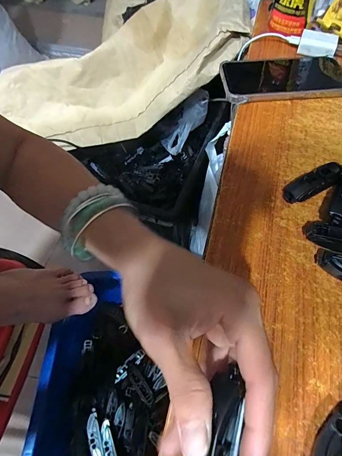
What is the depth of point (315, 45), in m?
0.421
